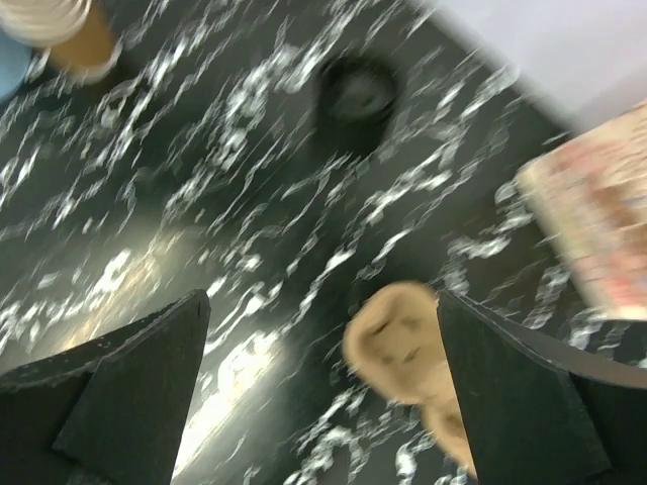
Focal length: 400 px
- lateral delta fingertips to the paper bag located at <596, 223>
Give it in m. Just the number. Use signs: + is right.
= 0.291
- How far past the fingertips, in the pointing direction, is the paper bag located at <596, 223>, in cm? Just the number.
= 20.7
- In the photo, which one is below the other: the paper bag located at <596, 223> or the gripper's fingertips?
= the gripper's fingertips
